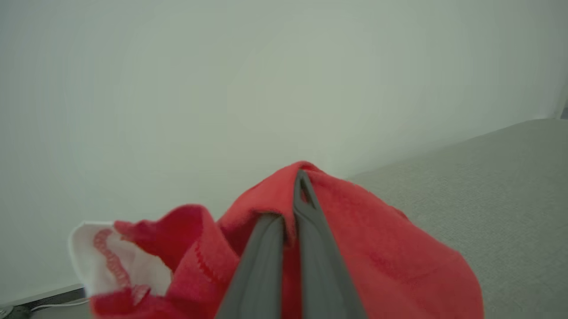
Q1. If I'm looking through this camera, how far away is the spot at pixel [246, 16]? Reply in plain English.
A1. The depth is 372 mm.

